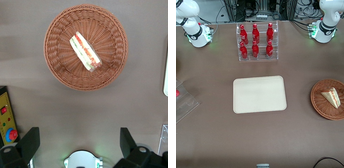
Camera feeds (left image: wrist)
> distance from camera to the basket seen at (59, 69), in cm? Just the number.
52.6
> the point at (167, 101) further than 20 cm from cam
yes
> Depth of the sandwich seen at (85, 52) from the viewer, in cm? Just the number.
43.7
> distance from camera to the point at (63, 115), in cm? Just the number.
63.2
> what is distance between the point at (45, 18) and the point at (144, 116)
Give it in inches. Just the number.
22.8
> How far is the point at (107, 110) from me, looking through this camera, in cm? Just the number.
61.2
